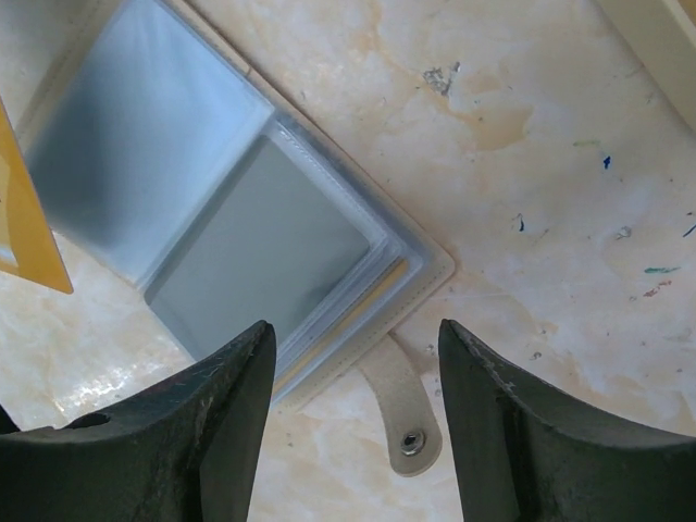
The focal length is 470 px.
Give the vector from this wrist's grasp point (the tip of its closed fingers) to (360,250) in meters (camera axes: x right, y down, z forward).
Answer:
(0.001, -0.025, 0.008)

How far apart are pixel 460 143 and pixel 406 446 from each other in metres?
0.108

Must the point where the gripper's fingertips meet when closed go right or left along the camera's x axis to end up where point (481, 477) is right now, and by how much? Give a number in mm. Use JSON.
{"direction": "right", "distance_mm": 25}

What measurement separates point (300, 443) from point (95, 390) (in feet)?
0.344

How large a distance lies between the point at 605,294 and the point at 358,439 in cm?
12.2

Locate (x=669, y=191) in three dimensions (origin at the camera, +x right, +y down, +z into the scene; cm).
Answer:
(10.8, -2.3, 15.2)

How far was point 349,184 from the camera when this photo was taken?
0.159m

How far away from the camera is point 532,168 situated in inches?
6.25

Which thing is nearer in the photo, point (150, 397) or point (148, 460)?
point (148, 460)

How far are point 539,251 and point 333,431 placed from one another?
12.0 cm

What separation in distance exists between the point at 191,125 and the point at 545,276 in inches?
5.44

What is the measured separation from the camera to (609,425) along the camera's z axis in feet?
0.226

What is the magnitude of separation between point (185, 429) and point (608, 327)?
0.157m

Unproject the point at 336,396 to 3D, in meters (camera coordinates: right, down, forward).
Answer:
(-0.005, 0.060, 0.207)

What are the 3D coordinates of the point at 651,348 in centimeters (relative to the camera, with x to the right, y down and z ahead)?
(11.5, 3.3, 17.1)

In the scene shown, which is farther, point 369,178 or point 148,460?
point 369,178

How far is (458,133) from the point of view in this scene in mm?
160

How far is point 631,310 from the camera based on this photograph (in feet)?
0.550

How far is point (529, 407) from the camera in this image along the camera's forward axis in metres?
0.078

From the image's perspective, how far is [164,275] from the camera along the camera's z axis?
181mm

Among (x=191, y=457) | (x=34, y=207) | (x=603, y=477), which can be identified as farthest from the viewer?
(x=34, y=207)

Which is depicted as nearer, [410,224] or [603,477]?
[603,477]

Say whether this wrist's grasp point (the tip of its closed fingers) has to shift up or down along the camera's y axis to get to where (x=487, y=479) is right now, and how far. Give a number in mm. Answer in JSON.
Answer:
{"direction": "down", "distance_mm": 21}

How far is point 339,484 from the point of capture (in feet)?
0.733

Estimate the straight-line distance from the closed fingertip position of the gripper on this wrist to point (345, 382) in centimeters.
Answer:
6.3

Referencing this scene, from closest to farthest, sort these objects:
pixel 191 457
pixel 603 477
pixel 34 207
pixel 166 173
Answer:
1. pixel 603 477
2. pixel 191 457
3. pixel 34 207
4. pixel 166 173

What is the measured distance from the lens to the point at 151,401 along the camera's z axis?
0.083m
